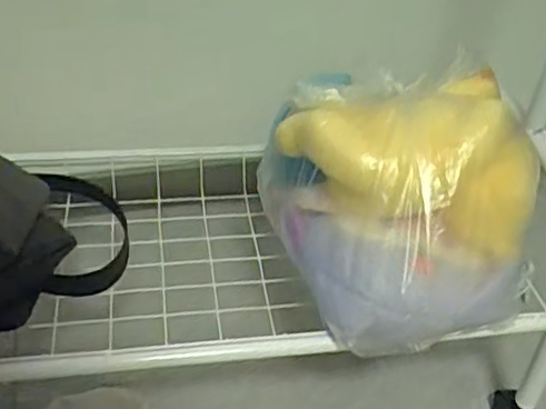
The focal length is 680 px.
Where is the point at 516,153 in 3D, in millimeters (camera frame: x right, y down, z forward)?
(209, -43, 580)

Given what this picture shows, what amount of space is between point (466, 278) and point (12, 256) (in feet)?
1.195

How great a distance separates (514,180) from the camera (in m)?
0.572

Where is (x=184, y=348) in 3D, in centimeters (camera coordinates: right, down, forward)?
(-7.4, 12.0, 57.2)

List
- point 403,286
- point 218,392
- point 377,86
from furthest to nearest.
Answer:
1. point 218,392
2. point 377,86
3. point 403,286

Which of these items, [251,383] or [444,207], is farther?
[251,383]

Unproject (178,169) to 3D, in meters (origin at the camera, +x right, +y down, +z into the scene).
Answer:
(-0.114, -0.042, 0.825)

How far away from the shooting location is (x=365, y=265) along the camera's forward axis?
550mm

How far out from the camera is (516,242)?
1.883ft

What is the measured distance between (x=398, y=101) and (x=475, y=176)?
0.097 metres

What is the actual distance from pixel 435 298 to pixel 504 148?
0.141 metres

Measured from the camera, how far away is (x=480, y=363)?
0.800 meters

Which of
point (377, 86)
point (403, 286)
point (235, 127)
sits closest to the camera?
point (403, 286)

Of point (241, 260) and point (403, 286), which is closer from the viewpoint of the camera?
point (403, 286)

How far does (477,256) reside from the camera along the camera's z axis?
563mm

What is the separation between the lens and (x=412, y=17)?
90.4cm

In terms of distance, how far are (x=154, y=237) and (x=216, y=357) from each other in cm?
20.7

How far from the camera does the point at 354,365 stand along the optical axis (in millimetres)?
782

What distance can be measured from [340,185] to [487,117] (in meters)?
0.134

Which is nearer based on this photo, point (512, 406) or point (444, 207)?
point (444, 207)

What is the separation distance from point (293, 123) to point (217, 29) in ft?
0.571

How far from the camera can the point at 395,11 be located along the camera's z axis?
2.893ft

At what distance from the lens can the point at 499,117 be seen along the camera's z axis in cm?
57.3
